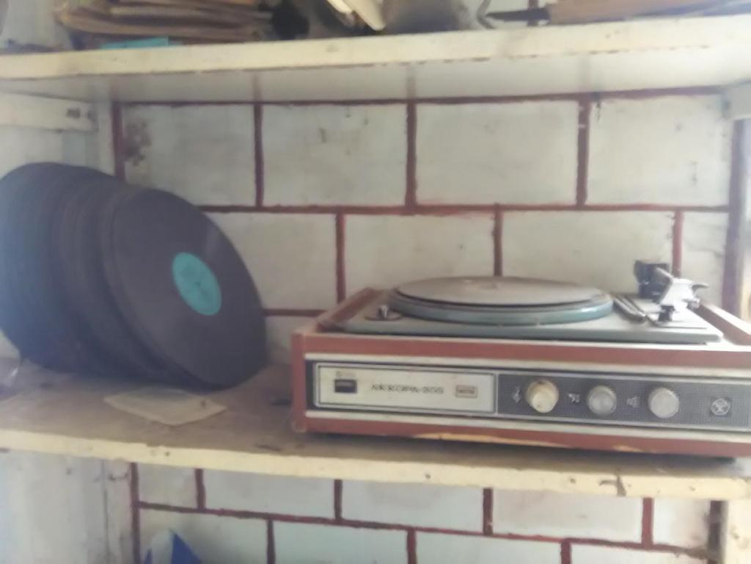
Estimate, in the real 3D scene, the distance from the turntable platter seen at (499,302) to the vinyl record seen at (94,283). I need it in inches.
18 in

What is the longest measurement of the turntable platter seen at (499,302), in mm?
232 mm

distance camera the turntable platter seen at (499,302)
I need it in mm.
1146 mm

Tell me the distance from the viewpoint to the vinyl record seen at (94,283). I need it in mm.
1247 mm

